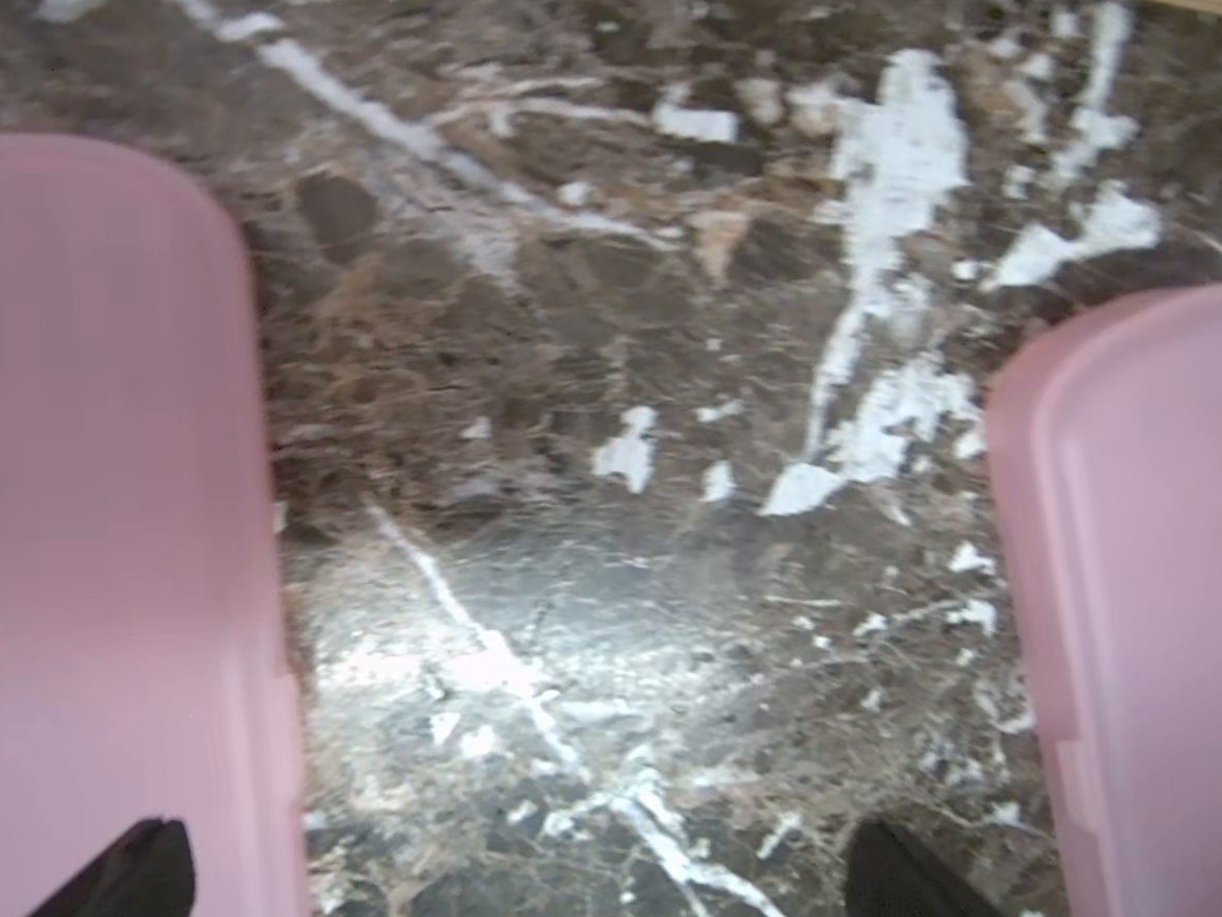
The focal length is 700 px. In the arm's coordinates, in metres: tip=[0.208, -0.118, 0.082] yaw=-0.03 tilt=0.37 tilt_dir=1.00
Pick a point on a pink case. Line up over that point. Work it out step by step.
Pink case: pixel (21, 292)
Where the gripper would land: (456, 641)
Error right in the picture ≈ -0.077 m
Error up in the picture ≈ 0.074 m
Picture right, in the arm's axes = (cos(yaw), sin(yaw)) = (cos(-0.03), sin(-0.03)) = (1.000, -0.030)
Picture up, in the arm's axes = (-sin(yaw), cos(yaw)) = (0.030, 1.000)
Move = error right × picture right + error up × picture up = -0.077 × (1.000, -0.030) + 0.074 × (0.030, 1.000) = (-0.075, 0.076) m
Goal = tip + move = (0.208, -0.118) + (-0.075, 0.076) = (0.133, -0.042) m
Distance to move = √((-0.075)² + 0.076²) = 0.107 m
Lined up before the move (within 0.02 m)? 0.107 ≥ 0.02, so no
